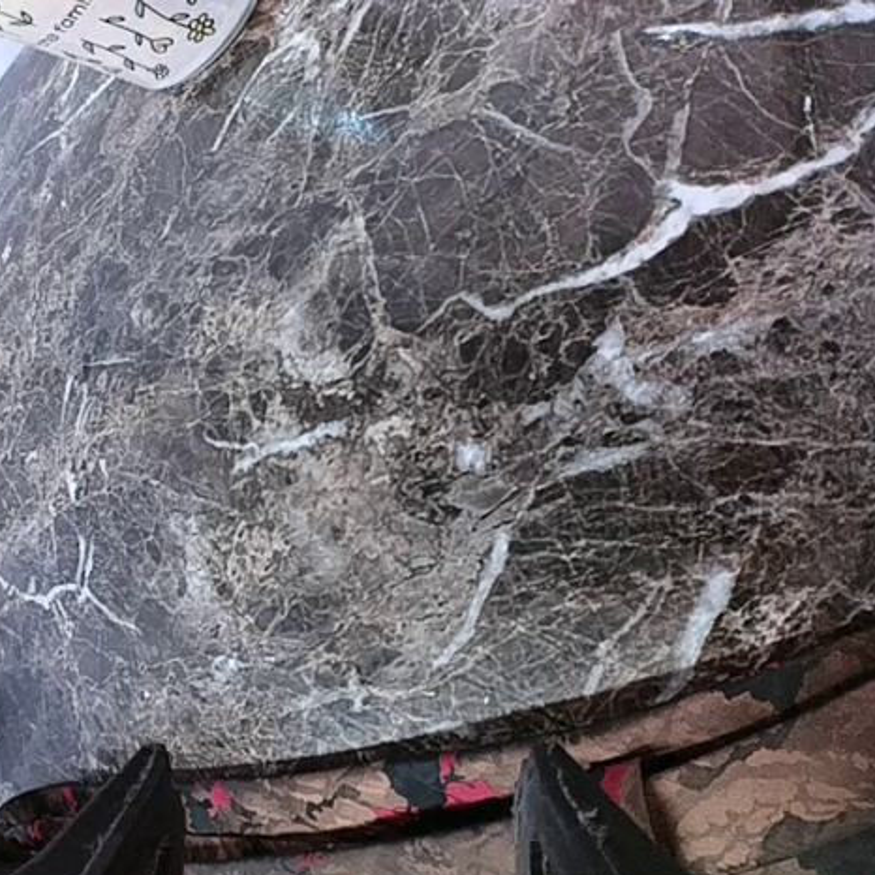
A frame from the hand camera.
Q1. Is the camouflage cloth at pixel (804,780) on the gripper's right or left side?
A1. right

